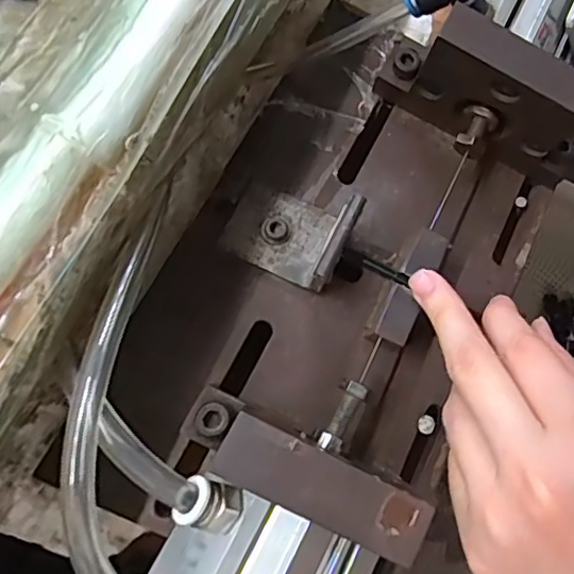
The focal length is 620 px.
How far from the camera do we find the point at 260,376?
10.85 inches

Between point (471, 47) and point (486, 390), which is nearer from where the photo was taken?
point (486, 390)

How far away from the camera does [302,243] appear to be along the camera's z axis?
280 mm

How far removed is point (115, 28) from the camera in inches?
8.18

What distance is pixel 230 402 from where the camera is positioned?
257mm

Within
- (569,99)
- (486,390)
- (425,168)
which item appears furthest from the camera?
(425,168)

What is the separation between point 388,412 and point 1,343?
0.150 metres

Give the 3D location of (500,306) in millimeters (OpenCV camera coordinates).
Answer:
(85, 8, 233)

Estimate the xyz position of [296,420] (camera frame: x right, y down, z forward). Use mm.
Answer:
(8, 54, 274)

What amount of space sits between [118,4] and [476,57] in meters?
0.130

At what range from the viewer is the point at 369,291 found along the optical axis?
0.283m

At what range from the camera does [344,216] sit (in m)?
0.235

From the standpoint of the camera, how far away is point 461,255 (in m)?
0.285

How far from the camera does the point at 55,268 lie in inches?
7.90

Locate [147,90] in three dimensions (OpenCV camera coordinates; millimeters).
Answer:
(-42, -64, 205)

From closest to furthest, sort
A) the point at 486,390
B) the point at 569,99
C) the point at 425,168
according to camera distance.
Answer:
the point at 486,390 < the point at 569,99 < the point at 425,168

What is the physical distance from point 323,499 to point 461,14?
7.27 inches

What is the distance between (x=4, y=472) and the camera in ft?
0.935

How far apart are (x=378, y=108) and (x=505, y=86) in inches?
2.96
